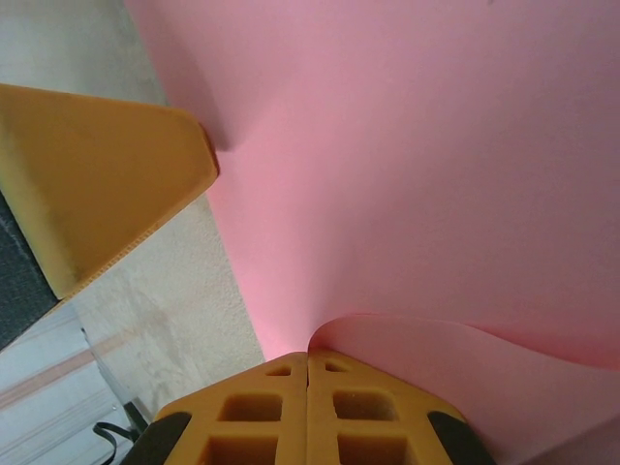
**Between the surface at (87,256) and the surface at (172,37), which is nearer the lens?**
The surface at (87,256), by the look of it.

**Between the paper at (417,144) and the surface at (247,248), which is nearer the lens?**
The paper at (417,144), by the look of it.

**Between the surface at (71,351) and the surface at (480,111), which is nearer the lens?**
The surface at (480,111), by the look of it.

